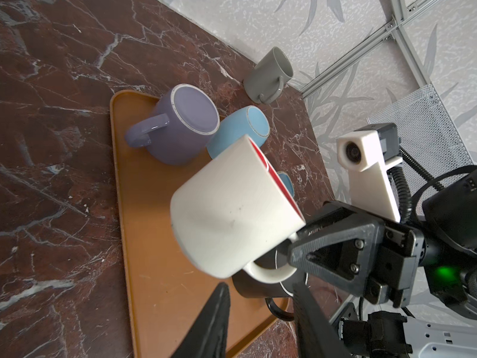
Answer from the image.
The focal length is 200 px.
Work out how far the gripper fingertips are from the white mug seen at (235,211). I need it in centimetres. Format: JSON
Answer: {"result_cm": 5}
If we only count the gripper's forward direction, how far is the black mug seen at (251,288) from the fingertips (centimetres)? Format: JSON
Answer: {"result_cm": 15}
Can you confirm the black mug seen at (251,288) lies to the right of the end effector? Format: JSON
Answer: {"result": false}
